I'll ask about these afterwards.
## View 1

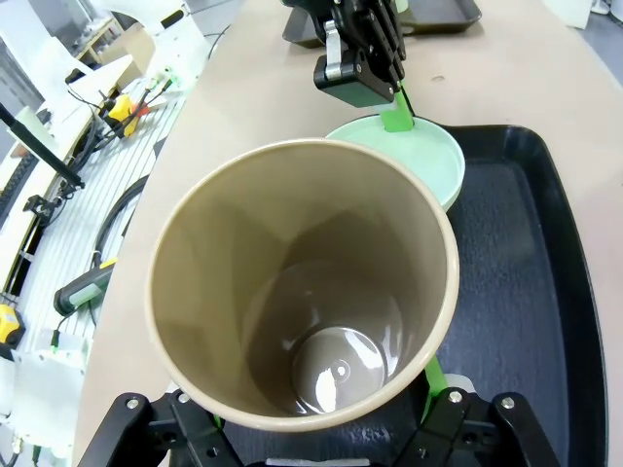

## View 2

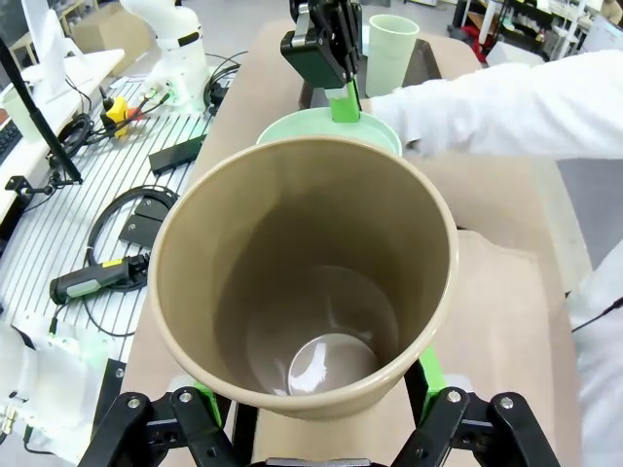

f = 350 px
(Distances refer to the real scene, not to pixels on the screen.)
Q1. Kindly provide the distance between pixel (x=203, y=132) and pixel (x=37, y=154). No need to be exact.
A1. 46 centimeters

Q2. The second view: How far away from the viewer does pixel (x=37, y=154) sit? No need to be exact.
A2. It's 70 centimeters away.

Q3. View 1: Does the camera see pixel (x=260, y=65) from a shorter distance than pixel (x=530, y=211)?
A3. nope

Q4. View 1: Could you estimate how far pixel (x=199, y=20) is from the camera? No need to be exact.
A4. Estimated at 306 centimeters.

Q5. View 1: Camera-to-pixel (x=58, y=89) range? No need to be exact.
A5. About 70 centimeters from the camera.

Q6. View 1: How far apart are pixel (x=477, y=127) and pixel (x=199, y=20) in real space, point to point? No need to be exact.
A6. Close to 382 centimeters.

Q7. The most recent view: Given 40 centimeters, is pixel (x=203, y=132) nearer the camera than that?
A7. nope

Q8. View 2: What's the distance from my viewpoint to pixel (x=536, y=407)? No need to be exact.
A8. Around 35 centimeters.

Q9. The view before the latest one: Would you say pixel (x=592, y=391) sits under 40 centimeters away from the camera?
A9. yep

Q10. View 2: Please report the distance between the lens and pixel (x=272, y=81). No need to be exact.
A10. The camera is 68 centimeters from pixel (x=272, y=81).

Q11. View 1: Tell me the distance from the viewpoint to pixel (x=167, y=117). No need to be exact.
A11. I'd say 75 centimeters.

